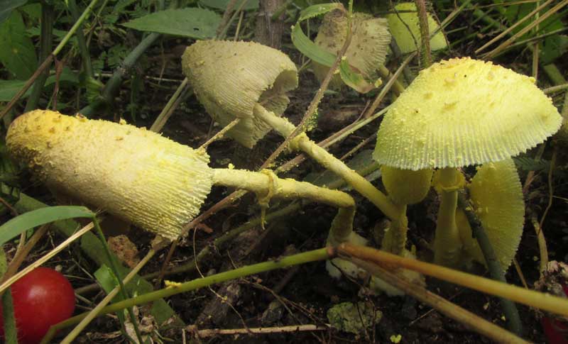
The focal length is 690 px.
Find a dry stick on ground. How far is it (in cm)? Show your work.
Location: (260, 330)
Edge pixels: (187, 330), (329, 327)
Size in the image = √((329 - 187)² + (330 - 327)²) = 142 px
True size ≈ 4.4 cm
Depth = focal length · true size / size in the image = 690 · 4.4 / 142 = 21.4 cm
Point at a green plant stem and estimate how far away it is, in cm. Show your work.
Location: (205, 282)
Edge pixels: (50, 329), (326, 250)
Size in the image = √((326 - 50)² + (329 - 250)²) = 287 px
True size ≈ 7.4 cm
Depth = focal length · true size / size in the image = 690 · 7.4 / 287 = 17.8 cm
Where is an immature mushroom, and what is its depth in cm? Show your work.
Location: (143, 172)
Edge pixels: (6, 141), (353, 215)
Size in the image = √((353 - 6)² + (215 - 141)²) = 355 px
True size ≈ 8.7 cm
Depth = focal length · true size / size in the image = 690 · 8.7 / 355 = 16.9 cm
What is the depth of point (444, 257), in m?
0.223
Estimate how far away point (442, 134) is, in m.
0.171
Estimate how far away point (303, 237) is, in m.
0.255
